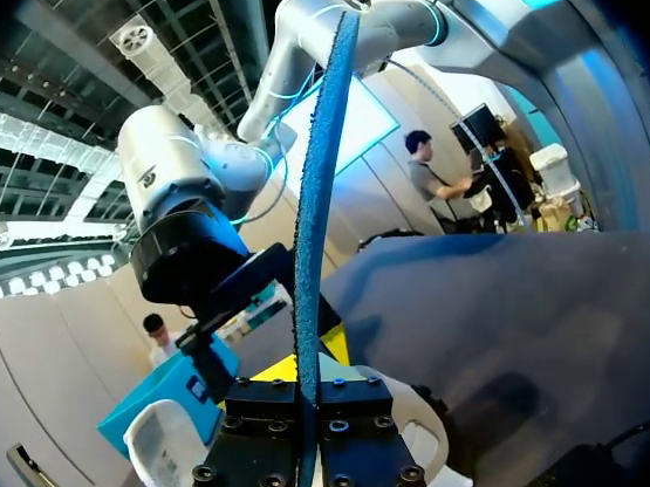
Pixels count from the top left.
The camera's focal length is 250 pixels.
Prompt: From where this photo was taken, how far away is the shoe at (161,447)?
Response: 0.09 m

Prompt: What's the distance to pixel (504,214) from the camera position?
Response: 1.68 m

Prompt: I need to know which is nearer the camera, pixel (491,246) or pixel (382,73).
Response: Pixel (491,246)

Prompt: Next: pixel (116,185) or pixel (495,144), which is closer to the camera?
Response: Pixel (495,144)

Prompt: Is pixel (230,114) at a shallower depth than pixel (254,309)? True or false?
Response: False

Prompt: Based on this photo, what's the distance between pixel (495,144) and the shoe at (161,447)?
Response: 2.68 m

